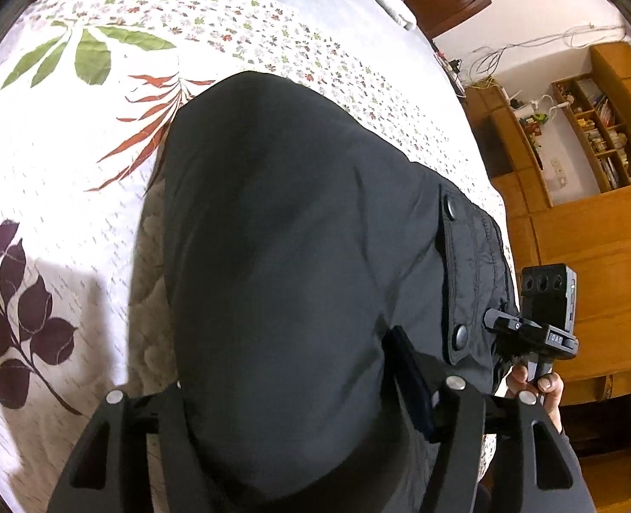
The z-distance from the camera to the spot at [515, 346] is nineteen centimetres.
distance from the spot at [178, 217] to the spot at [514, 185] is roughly two hundred four centimetres
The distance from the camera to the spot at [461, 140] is fifty-two centimetres.
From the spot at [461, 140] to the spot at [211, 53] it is fifty-eight centimetres.
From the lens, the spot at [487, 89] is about one hundred fifty-three centimetres away.
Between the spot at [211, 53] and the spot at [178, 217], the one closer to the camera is the spot at [178, 217].
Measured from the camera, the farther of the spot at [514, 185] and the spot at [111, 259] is the spot at [514, 185].
